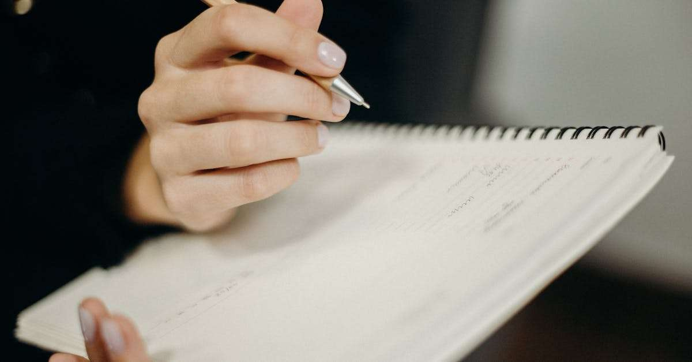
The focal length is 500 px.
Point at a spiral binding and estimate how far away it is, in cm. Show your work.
Location: (502, 130)
Edge pixels: (342, 124), (663, 136)
Size in the image = sqrt((663 - 342)^2 + (136 - 124)^2) = 321 px
Physical size ≈ 12.5 cm
Depth = focal length * physical size / size in the image = 500 * 12.5 / 321 = 19.5 cm
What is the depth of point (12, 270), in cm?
25.6
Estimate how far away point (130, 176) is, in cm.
24.5
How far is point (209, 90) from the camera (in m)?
0.164
